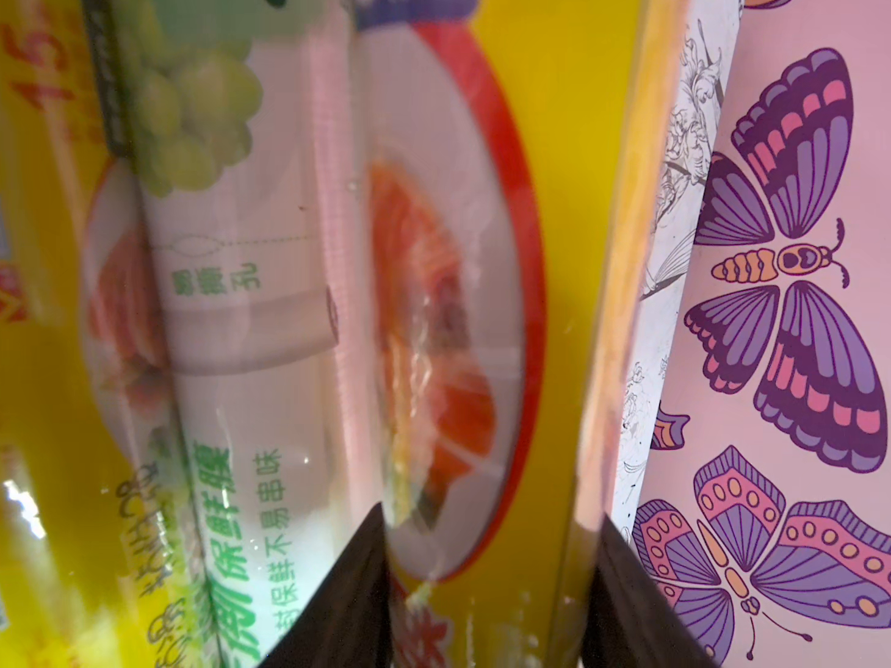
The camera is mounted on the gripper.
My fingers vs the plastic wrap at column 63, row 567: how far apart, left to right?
Left 0.077 m
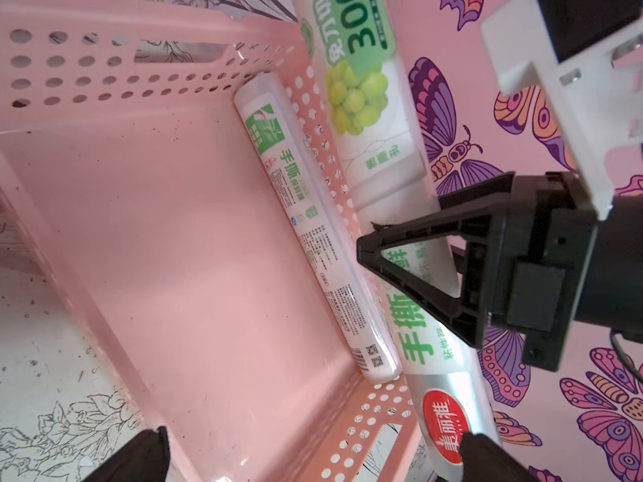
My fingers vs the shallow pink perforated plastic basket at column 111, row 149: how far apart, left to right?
Left 0.139 m
